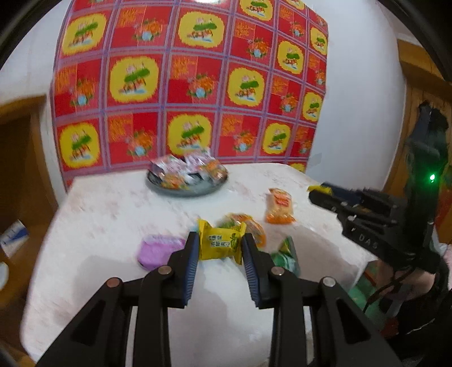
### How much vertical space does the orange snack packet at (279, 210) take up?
22 millimeters

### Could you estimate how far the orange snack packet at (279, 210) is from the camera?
282 millimeters

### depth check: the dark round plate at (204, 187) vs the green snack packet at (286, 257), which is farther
The dark round plate

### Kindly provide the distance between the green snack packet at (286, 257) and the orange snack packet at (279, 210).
129 millimeters

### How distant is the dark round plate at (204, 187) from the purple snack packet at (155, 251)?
185 millimeters

